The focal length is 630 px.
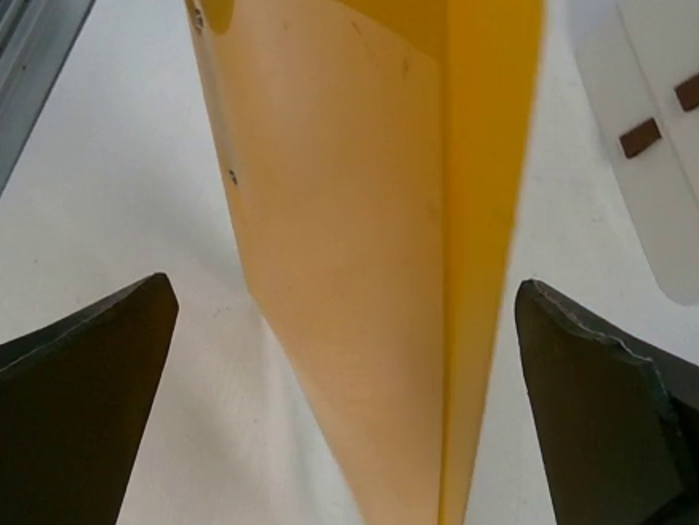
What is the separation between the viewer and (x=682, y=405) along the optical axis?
0.251ft

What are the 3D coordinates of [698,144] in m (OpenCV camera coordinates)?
(0.264, -0.089, 0.458)

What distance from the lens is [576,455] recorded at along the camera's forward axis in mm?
110

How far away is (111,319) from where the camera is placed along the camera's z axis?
119 mm

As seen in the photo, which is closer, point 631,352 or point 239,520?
point 631,352

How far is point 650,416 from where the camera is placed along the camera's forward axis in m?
0.081

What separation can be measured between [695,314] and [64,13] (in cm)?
56.7

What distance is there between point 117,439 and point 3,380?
0.128 ft

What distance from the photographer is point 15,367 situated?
9.3 cm

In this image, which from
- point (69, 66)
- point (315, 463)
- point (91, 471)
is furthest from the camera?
point (69, 66)

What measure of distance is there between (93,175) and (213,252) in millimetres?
98

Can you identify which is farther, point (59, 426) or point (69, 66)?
point (69, 66)

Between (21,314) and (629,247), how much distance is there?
0.464m

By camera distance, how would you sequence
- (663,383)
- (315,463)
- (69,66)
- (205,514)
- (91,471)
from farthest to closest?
(69,66) → (315,463) → (205,514) → (91,471) → (663,383)

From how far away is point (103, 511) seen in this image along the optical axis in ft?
0.386

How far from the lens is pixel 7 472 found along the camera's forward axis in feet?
0.284

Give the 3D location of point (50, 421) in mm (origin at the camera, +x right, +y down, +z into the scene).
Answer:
(-45, 24, 97)

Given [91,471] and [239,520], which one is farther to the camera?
[239,520]

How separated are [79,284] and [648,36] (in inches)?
18.52

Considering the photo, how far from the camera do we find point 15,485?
8.8 centimetres

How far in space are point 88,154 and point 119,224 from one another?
0.058m

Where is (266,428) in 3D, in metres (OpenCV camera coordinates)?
(-0.053, 0.105, 0.407)

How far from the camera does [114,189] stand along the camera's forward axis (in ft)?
1.426
